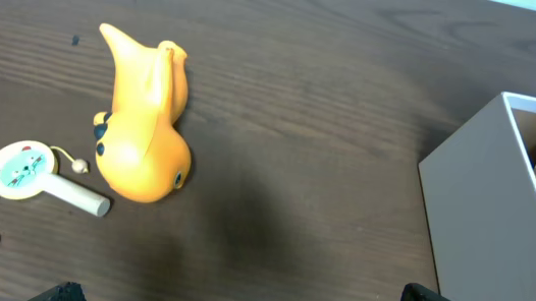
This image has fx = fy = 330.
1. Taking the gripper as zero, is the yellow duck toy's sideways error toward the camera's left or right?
left
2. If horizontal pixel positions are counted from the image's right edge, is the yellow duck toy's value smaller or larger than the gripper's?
larger
